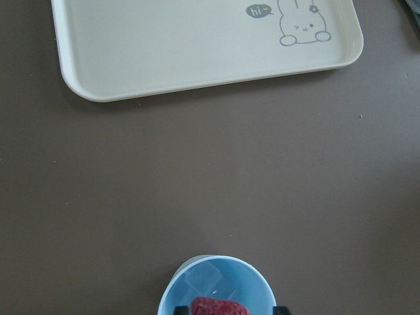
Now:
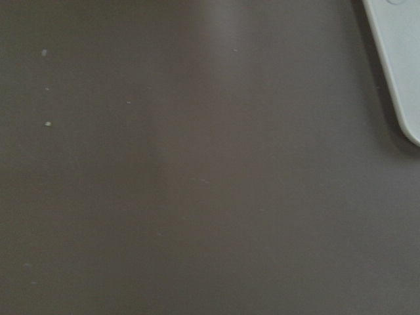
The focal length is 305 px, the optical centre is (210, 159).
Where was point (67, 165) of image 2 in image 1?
out of view
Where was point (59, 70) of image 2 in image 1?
out of view
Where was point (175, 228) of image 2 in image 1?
out of view
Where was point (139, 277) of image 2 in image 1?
out of view
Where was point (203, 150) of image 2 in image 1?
out of view
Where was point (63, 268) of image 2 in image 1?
out of view
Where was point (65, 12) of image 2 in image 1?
out of view
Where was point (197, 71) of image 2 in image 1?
out of view
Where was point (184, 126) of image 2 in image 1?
out of view
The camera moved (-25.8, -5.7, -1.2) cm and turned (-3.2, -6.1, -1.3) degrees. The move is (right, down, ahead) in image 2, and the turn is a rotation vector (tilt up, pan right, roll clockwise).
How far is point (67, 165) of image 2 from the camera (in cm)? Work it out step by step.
In image 1: out of view, so can't triangulate
Depth ~ 28.8 cm
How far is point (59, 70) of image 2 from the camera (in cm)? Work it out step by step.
In image 1: out of view, so can't triangulate
Depth ~ 29.8 cm
